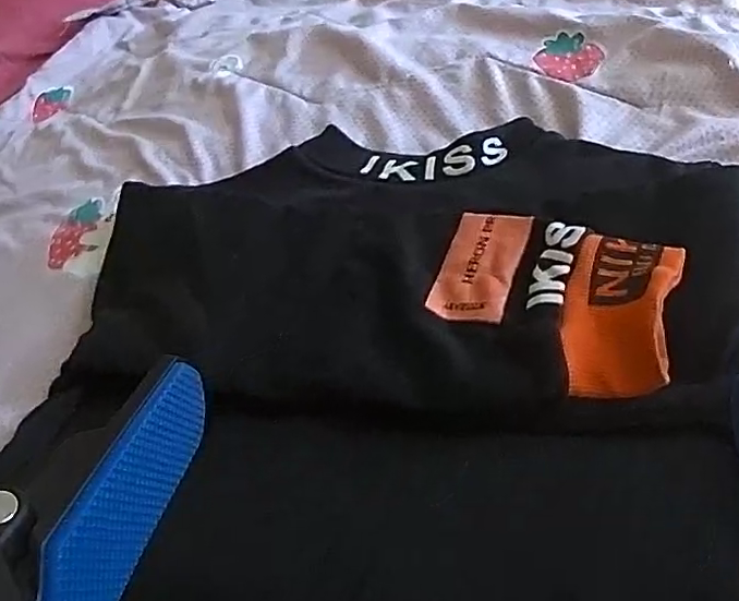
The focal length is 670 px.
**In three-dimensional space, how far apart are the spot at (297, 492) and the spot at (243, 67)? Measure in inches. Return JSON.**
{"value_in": 16.7}

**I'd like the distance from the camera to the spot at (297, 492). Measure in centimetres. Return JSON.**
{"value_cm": 28.5}

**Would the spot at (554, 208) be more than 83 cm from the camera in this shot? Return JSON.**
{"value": false}

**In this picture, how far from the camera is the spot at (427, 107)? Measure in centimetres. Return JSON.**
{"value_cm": 47.9}

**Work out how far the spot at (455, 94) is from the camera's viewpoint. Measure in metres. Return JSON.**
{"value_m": 0.483}

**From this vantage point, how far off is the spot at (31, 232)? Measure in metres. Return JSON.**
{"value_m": 0.501}

